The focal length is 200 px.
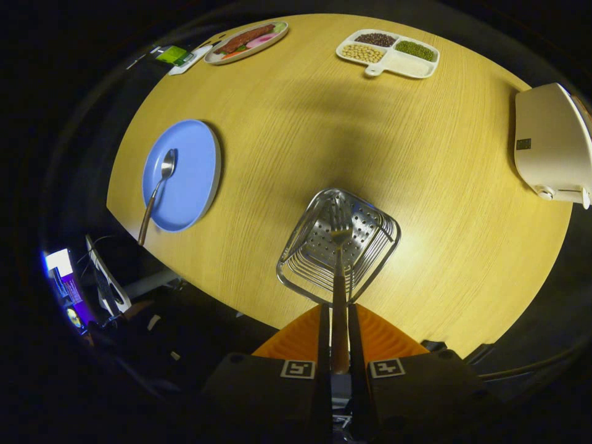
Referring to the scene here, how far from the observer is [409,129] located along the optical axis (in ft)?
0.686

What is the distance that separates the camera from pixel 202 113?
30.1 cm

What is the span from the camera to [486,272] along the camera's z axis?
0.628ft

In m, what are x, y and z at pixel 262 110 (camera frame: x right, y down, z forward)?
(-0.062, -0.195, 0.266)

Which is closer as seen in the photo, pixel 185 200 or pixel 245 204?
pixel 245 204

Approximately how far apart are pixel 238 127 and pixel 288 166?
0.397 feet

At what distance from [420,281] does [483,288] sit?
12.2cm

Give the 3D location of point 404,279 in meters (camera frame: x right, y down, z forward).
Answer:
(0.145, 0.091, 0.236)

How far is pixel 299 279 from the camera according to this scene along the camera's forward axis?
28.2cm

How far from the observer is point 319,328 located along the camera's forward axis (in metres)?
0.099

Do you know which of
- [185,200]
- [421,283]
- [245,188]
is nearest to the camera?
[421,283]

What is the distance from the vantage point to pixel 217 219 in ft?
1.024

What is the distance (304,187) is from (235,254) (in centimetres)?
16.3

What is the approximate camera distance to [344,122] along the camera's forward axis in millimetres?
234

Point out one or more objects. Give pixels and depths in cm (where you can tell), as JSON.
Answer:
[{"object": "white toaster", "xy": [556, 148]}, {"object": "silver metal spoon", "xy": [156, 191]}, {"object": "slim silver metal fork", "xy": [340, 271]}, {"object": "square silver wire cutlery holder", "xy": [316, 262]}, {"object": "pale wooden round table", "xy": [433, 160], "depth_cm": 20.5}, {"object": "round light blue plate", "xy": [195, 179], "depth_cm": 30.4}]

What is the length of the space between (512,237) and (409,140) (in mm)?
236

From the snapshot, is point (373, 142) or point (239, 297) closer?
point (373, 142)

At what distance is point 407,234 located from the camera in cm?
22.8
